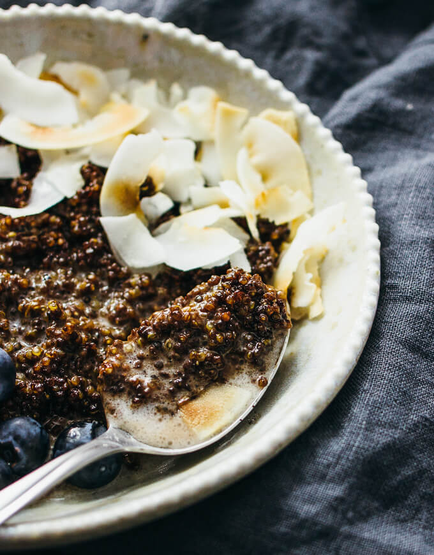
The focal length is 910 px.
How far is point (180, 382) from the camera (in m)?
0.197
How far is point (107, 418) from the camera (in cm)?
19.5
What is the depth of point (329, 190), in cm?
23.0
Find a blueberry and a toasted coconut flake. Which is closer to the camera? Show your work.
Blueberry: pixel (94, 469), depth ≈ 18.8 cm
Toasted coconut flake: pixel (306, 244), depth ≈ 22.1 cm
Compare the depths: 18.8 < 22.1
Answer: blueberry
